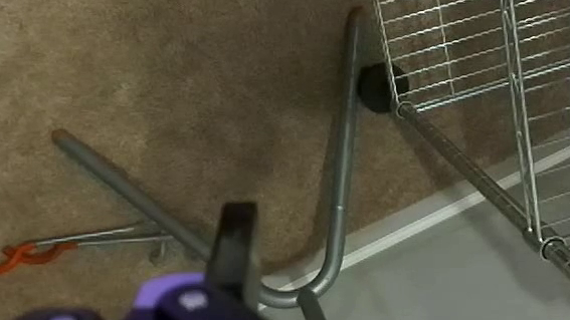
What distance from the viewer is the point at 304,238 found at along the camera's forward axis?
1.470 meters

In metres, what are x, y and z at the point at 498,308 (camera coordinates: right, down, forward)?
(0.343, 0.239, 1.166)

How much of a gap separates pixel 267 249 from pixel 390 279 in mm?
260

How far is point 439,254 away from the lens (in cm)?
135.2

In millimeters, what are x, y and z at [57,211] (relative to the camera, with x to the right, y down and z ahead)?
(-408, 93, 1355)

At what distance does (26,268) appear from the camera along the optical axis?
1.381m

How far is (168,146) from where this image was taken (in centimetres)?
135.2

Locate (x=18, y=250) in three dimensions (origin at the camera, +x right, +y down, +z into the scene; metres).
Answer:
(-0.476, 0.163, 1.351)

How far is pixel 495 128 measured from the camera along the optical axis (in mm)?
1456

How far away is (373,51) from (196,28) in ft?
1.062

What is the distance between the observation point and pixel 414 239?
1.429m

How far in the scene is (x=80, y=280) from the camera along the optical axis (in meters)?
1.413

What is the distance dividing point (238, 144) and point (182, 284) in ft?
4.124

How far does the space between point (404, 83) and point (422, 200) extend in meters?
0.282

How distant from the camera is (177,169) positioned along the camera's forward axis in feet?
4.495

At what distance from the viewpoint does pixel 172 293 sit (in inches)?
4.61

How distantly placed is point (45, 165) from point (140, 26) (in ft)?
0.978

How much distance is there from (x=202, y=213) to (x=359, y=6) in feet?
1.592
